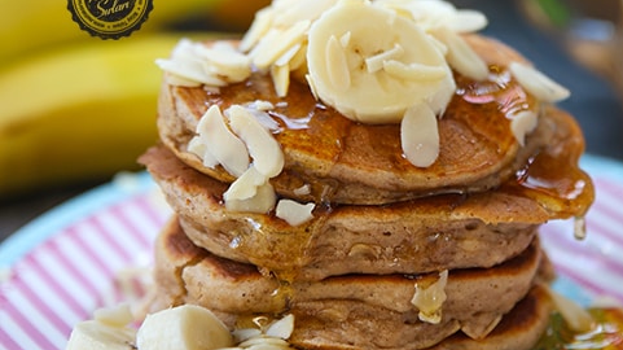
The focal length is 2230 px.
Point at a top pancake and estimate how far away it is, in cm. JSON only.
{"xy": [376, 148], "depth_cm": 51.0}
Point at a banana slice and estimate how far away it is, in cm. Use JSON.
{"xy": [376, 62], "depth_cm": 51.5}
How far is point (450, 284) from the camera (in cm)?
51.6
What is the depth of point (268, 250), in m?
0.506
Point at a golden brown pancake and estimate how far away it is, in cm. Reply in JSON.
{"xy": [351, 228], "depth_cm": 50.8}
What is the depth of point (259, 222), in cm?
50.6
